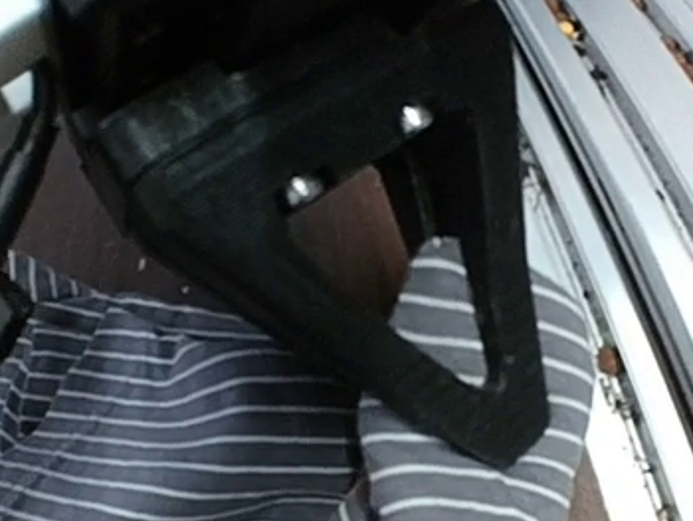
Depth reading at the surface at (537, 302)? -> Estimated at 0.128 metres.
Find the depth of the surface at (165, 129). -> Approximately 0.083 metres.
How far is the surface at (26, 420) from the surface at (559, 317)? -> Looks like 0.152 metres.
Now find how far the surface at (537, 302) is from the surface at (80, 88). -> My estimate is 0.092 metres.
the camera and the surface at (355, 36) more than 0.19 metres apart? True or false? -> false
At what distance from the camera does the surface at (26, 420) appear? -> Maybe 0.180 metres.
